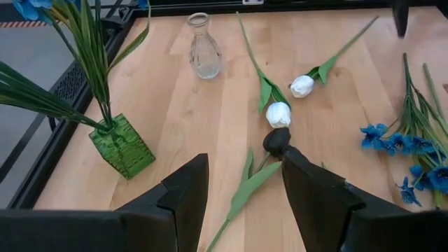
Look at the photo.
Which vertical rule-of-thirds line is the green vase nearer to: right or left?
Left.
If this photo were cut into a left photo and a right photo, which one, right or left, would the green vase mostly fit into?
Left.
